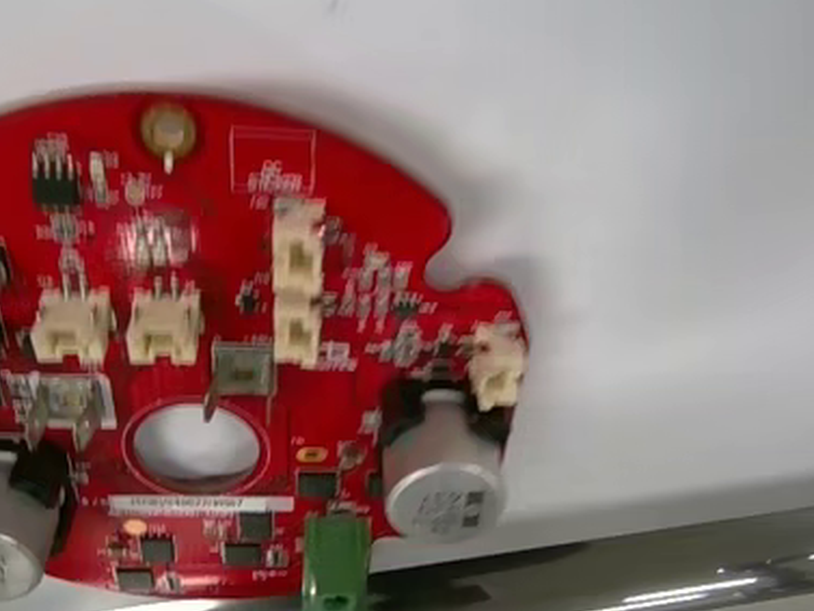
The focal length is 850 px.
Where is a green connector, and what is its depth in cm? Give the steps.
Pixel: (333, 555)
Edges: (302, 585), (365, 584)
Span in the image = √((365 - 302)² + (585 - 584)²) = 63 px
Actual span ≈ 1.0 cm
Distance from the camera = focal length · actual span / span in the image = 850 · 1.0 / 63 = 13.5 cm
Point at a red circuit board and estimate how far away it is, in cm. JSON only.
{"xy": [214, 221], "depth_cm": 10.0}
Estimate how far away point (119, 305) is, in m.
0.106
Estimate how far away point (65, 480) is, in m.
0.123
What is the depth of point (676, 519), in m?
0.148
